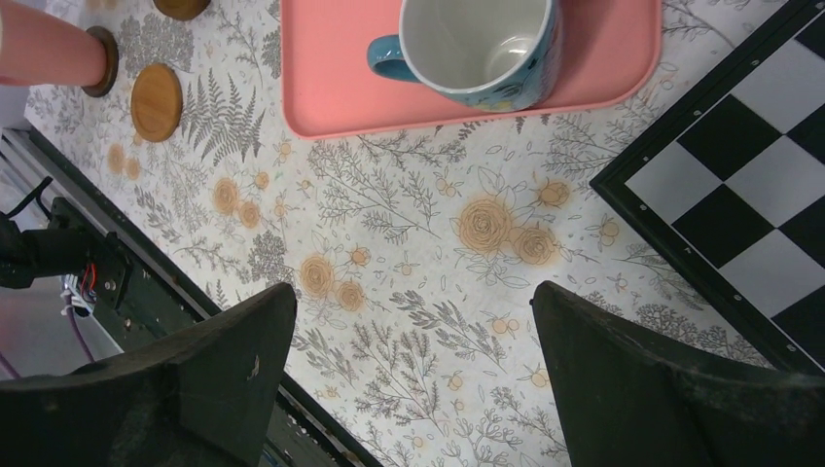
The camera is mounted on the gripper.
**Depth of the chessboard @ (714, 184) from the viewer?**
9.4 in

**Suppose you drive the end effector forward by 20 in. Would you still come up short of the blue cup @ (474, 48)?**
nope

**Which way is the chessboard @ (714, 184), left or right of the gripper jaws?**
right

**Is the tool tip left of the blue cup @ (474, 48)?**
yep

